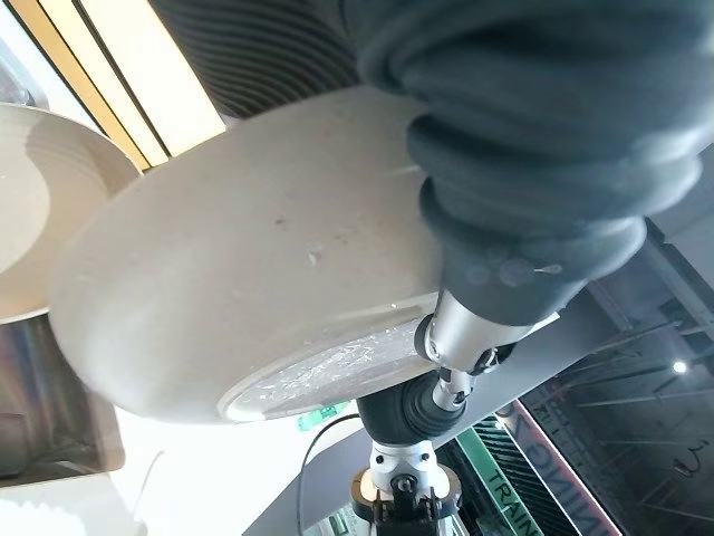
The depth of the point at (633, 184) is 57 millimetres.
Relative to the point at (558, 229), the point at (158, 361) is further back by 37 millimetres.
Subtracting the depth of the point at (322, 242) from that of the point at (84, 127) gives 149 millimetres.
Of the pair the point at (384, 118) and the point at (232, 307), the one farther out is the point at (232, 307).
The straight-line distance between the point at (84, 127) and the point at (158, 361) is 226 millimetres.
